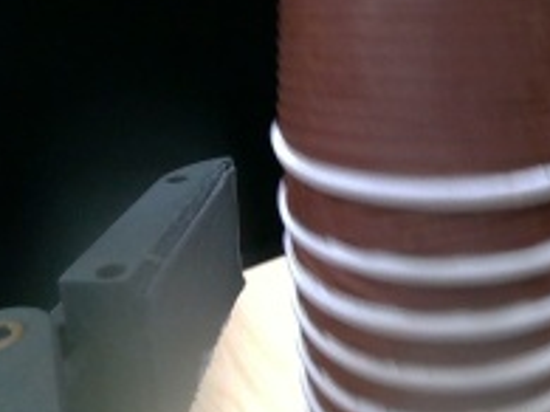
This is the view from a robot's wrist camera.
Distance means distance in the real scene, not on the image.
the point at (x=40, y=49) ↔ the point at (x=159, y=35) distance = 0.22 metres.
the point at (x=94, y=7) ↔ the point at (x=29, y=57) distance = 0.15 metres.
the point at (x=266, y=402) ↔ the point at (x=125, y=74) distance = 0.95 metres.
